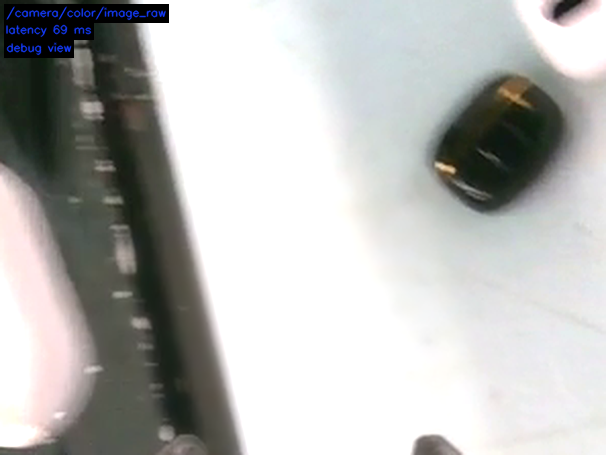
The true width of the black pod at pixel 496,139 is 5 cm.
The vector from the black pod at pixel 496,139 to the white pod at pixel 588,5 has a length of 6 cm.
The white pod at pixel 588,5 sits 33 cm from the camera.
